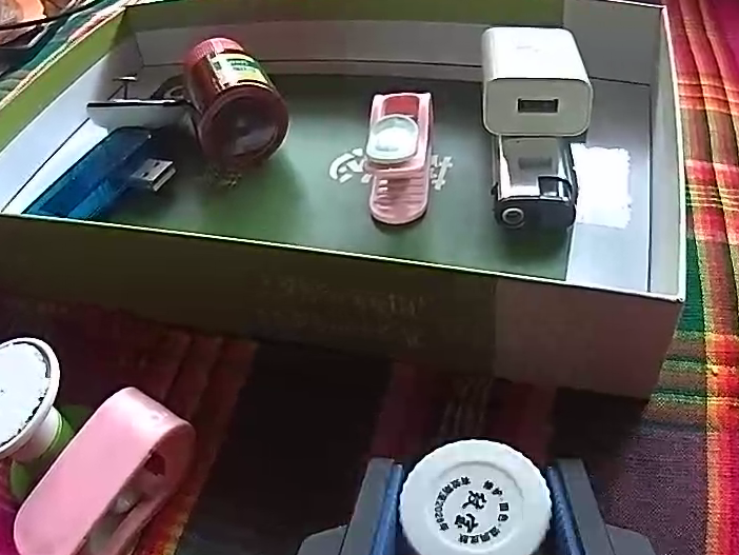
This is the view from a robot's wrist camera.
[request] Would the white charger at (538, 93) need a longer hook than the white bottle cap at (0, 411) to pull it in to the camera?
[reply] Yes
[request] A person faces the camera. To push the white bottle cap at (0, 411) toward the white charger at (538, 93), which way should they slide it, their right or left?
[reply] Left
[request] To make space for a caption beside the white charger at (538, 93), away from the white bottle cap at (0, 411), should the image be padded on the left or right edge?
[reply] Right
